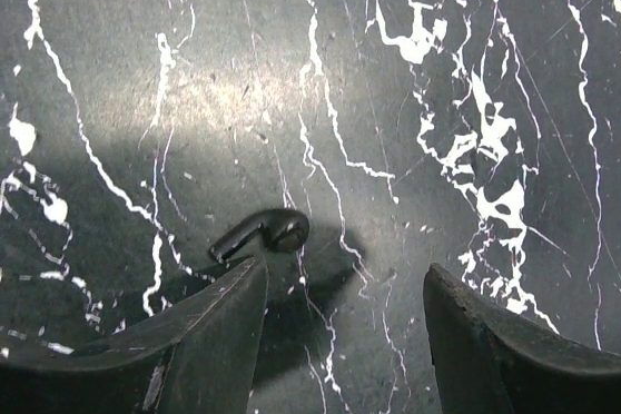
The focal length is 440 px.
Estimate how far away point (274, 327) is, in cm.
15.7
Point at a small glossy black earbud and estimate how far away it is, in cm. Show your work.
Pixel: (283, 227)
Opposite edges: (219, 240), (308, 226)
Size in the image = √((308 - 219)² + (240 - 226)²) = 90 px
Real size ≈ 3.0 cm
Depth = focal length · real size / size in the image = 440 · 3.0 / 90 = 14.7 cm
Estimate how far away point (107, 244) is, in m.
0.13
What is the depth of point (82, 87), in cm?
12.4
